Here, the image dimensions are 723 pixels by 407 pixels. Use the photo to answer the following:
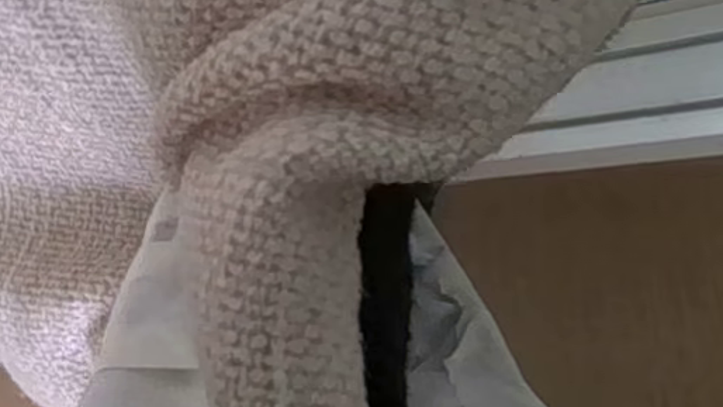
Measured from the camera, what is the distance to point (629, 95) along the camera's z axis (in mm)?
623

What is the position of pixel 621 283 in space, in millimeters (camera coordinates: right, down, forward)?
(184, 59, 699)

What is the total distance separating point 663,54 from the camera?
612 mm

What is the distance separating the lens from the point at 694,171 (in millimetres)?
677

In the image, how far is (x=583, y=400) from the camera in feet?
2.313

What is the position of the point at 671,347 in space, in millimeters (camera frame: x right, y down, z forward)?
(211, 101, 672)

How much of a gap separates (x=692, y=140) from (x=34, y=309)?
532mm

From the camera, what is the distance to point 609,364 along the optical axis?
0.697m

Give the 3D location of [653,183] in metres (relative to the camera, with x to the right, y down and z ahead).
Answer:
(0.202, -0.013, 0.690)

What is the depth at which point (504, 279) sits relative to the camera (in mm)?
743

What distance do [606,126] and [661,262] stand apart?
0.388 ft

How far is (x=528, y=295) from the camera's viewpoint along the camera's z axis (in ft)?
2.410

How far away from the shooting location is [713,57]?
597 millimetres

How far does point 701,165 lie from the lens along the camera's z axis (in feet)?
2.210
